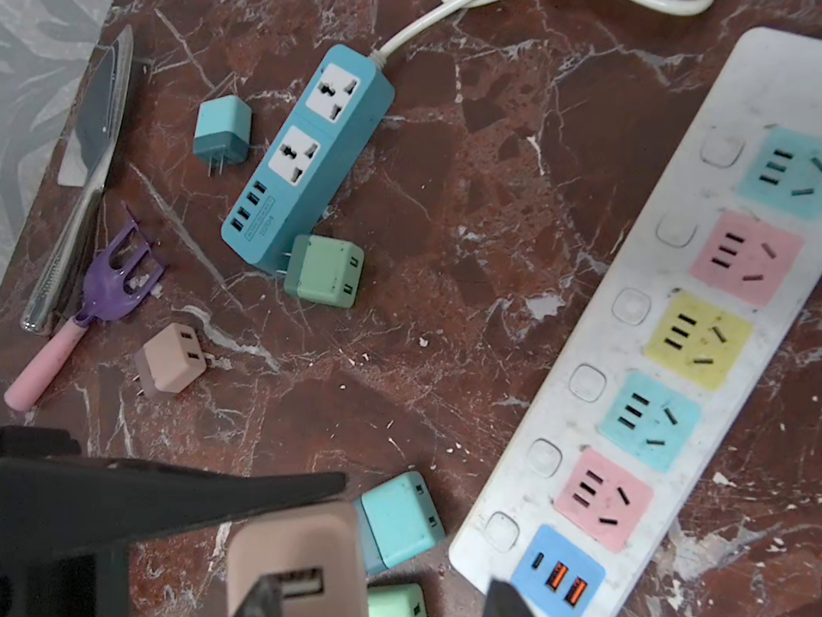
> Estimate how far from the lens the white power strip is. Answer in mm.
242 mm or so.
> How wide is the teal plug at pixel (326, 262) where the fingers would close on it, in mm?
Probably around 51 mm.
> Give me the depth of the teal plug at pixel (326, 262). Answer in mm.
Maybe 353 mm.
